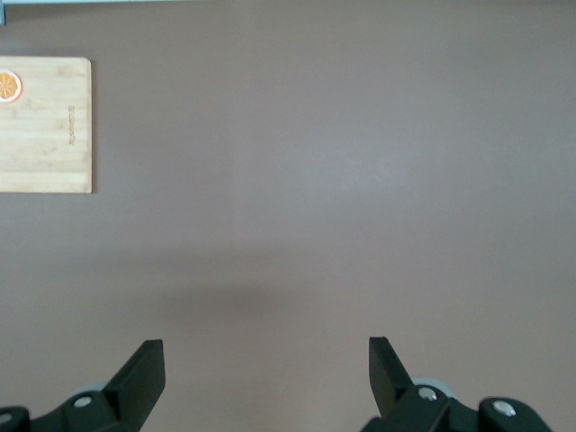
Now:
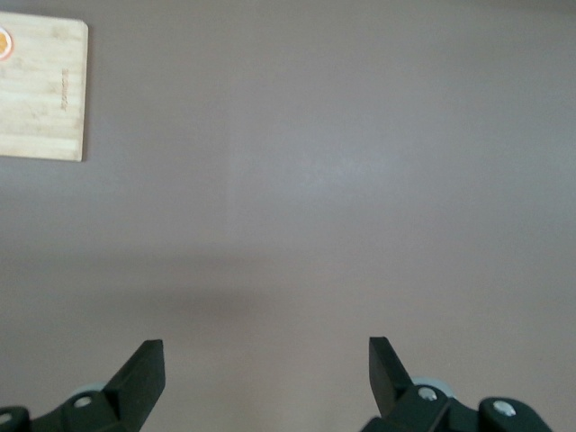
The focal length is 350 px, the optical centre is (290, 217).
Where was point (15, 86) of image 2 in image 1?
[26, 126]
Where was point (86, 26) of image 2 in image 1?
[89, 62]
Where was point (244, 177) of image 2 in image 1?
[249, 199]
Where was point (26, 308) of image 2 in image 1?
[48, 337]
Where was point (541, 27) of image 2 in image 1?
[552, 22]
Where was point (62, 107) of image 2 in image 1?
[70, 142]
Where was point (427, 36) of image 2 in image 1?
[429, 42]
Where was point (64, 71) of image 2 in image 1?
[70, 107]
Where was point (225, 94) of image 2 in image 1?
[226, 117]
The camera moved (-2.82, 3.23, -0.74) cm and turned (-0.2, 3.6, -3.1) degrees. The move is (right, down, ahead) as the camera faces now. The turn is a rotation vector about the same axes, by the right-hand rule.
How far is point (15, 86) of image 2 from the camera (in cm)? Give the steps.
In image 1: (26, 126)
Lens distortion: small
Without the rotation = (26, 126) rotated by (0.2, -3.6, 3.1) degrees = (-5, 104)
Parallax in x = -5 - 15 = -20 px
Pixels from centre = -5 - 290 = -295 px
Depth = (focal length · move right - pixels from centre · move ahead) / parallax = (350 · (-2.82) - (-295) · (-0.74)) / (-20) = (-987 - 218.3) / (-20) = -1205.3 / (-20) = 60.3 cm
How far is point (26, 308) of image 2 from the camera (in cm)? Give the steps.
In image 1: (48, 337)
Lens distortion: small
Without the rotation = (48, 337) rotated by (0.2, -3.6, 3.1) degrees = (8, 327)
Parallax in y = 327 - 308 = 19 px
Pixels from centre = 327 - 217 = 110 px
Depth = (focal length · move down - pixels from centre · move ahead) / parallax = (350 · 3.23 - 110 · (-0.74)) / 19 = (1130.5 - (-81.4)) / 19 = 1211.9 / 19 = 63.8 cm
